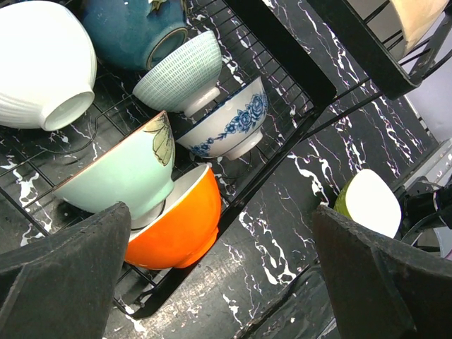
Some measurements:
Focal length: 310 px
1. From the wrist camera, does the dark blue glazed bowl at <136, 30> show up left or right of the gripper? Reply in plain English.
Pretty sure it's left.
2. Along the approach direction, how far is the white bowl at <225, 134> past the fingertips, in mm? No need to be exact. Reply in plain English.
Close to 140 millimetres.
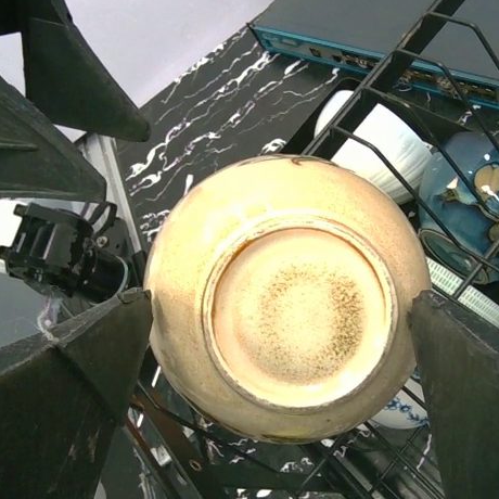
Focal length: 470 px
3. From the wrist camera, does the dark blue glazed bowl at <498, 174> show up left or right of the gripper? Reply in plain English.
Pretty sure it's right.
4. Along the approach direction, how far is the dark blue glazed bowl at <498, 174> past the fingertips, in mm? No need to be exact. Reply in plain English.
Close to 144 millimetres.
